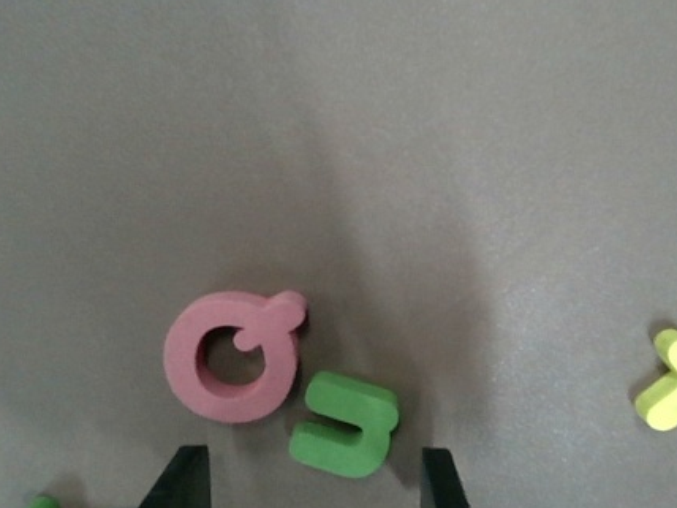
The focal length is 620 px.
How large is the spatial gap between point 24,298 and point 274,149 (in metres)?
0.07

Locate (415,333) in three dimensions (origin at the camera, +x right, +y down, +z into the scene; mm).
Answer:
(19, 20, 154)

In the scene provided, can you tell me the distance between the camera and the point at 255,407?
15.2 centimetres

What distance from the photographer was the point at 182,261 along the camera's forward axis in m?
0.15

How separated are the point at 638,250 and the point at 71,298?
0.466 feet

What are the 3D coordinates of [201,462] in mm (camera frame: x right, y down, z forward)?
(-34, 52, 153)

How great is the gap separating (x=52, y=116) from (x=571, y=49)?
0.12m

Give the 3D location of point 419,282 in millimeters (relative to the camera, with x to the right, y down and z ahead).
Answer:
(20, 7, 152)

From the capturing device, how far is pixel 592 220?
0.481ft

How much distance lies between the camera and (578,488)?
159mm

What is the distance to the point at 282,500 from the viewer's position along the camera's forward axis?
6.49 inches

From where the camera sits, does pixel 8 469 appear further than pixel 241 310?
Yes

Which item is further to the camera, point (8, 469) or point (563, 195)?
point (8, 469)

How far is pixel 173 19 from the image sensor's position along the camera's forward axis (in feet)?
0.47

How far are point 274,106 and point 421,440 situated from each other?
9.2 cm

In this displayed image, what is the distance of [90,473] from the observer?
6.54 inches

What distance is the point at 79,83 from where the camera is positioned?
0.485ft

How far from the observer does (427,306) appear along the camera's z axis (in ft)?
0.50

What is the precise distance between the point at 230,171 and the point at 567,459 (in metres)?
0.11

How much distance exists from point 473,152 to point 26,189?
0.11 meters
